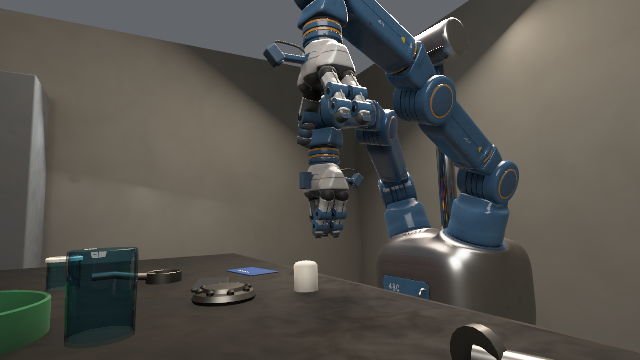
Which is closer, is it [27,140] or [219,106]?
[27,140]

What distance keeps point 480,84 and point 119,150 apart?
2656 mm

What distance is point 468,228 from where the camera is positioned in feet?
2.911

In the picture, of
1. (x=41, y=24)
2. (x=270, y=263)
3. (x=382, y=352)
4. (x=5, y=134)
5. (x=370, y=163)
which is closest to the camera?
(x=382, y=352)

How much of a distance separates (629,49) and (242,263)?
2.030m

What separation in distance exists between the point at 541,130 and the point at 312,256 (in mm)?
2115

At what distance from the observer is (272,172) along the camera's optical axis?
10.606 feet

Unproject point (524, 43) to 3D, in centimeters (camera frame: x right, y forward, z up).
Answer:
(124.5, 215.2, 83.1)

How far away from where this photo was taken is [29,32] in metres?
2.488

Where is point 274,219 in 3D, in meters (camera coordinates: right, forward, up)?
(-0.410, 3.188, -0.356)

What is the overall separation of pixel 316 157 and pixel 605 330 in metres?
1.960

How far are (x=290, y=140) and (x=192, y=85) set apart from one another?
97.6cm

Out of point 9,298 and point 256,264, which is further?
point 256,264

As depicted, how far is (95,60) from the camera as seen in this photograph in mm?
2662

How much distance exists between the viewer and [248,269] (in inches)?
37.33

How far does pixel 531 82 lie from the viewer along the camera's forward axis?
210.8 centimetres

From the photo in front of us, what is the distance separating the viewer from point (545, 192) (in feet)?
6.632

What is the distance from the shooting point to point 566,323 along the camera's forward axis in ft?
6.260

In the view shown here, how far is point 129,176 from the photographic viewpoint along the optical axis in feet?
8.787

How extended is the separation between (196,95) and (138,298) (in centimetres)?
263.7

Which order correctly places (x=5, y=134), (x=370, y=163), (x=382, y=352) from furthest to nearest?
(x=370, y=163) > (x=5, y=134) > (x=382, y=352)

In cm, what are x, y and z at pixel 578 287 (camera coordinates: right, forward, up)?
(136.1, 186.2, -56.6)

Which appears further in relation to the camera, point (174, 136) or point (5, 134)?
point (174, 136)
